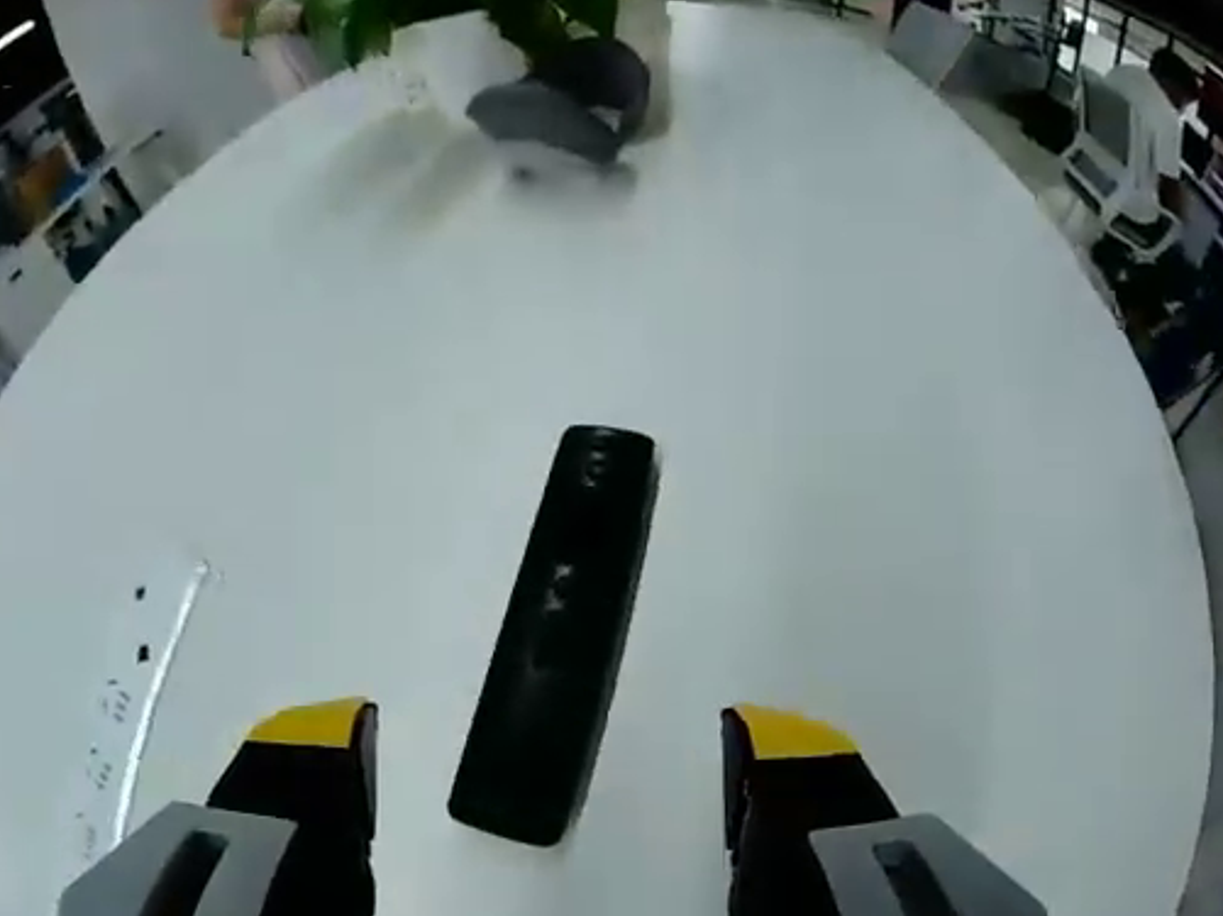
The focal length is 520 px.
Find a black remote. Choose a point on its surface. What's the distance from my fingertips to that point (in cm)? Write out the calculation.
Where the fingertips would meet: at (545, 648), depth: about 12.4 cm
Black remote: at (533, 743), depth: about 14.1 cm
Ahead = object depth - fingertip depth = 14.1 - 12.4 = 1.7 cm
Right of the fingertips: about -0.4 cm
Down from the fingertips: about 4.0 cm
Distance = sqrt(ahead^2 + right^2 + down^2) = sqrt(1.7^2 + (-0.4)^2 + 4.0^2) = 4.4 cm
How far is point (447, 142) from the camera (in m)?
0.410
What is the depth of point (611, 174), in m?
0.333
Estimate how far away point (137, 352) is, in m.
0.313
